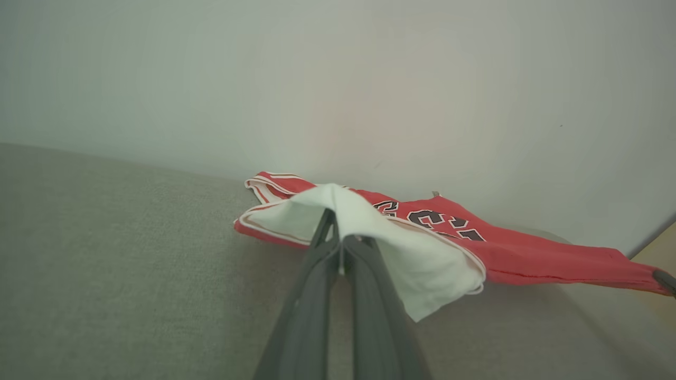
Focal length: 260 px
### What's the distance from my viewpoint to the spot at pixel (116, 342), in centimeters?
14.0 cm.

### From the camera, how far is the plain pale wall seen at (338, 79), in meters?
0.426 m.

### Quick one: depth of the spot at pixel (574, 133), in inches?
22.5 in.

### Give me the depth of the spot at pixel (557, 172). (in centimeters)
62.9 cm.

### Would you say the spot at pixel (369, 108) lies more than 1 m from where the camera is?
No.

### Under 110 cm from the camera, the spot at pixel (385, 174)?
Yes.

